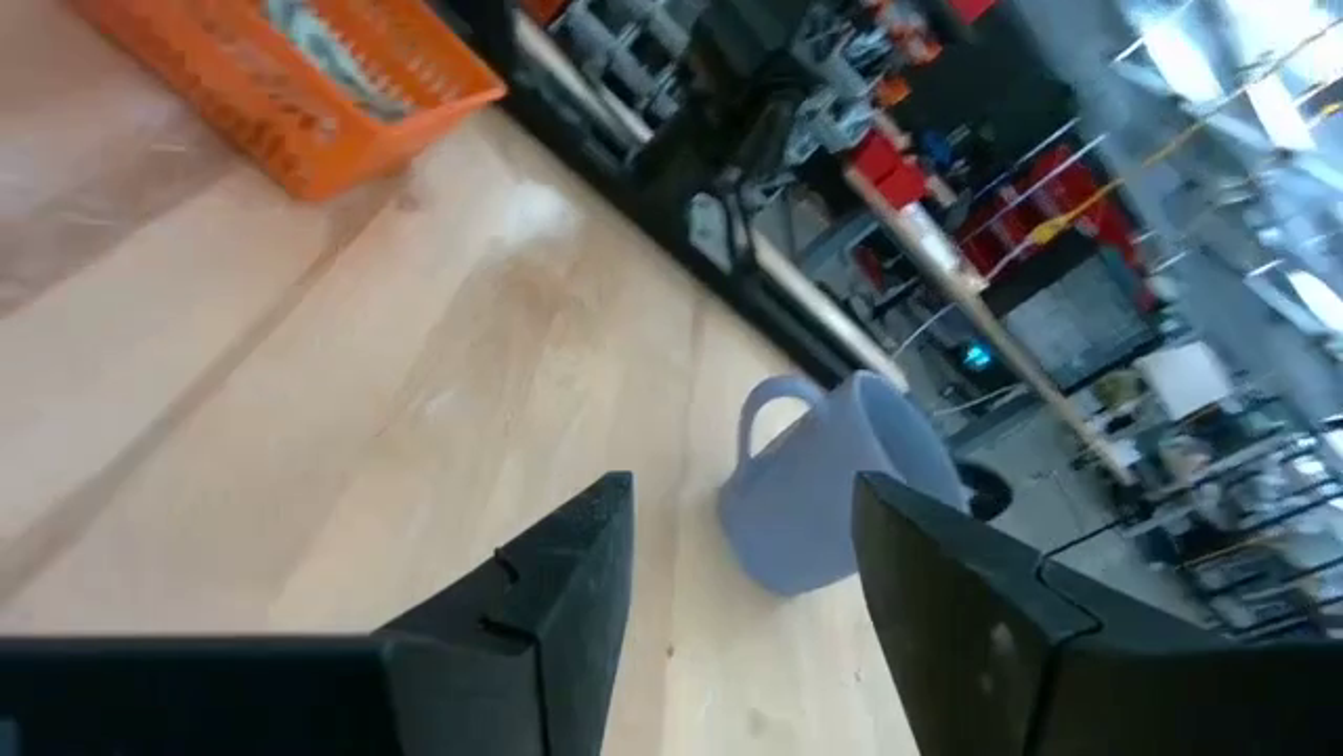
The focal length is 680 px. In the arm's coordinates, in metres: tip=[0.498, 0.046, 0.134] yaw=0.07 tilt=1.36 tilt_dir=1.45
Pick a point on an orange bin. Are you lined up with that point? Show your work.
Orange bin: pixel (282, 108)
Going straight down, the gripper lands: below the image
Error right in the image ≈ -0.123 m
Error up in the image ≈ 0.181 m
Image right, in the arm's axes = (cos(yaw), sin(yaw)) = (cos(0.07), sin(0.07)) = (0.998, 0.070)
Image up, in the arm's axes = (-sin(yaw), cos(yaw)) = (-0.070, 0.998)
Move = error right * image right + error up * image up = -0.123 * (0.998, 0.070) + 0.181 * (-0.070, 0.998) = (-0.135, 0.172) m
Target = tip + move = (0.498, 0.046) + (-0.135, 0.172) = (0.363, 0.218) m
Distance to move = sqrt((-0.135)^2 + 0.172^2) = 0.219 m
Lined up (within 0.02 m)? 0.219 >= 0.02, so no
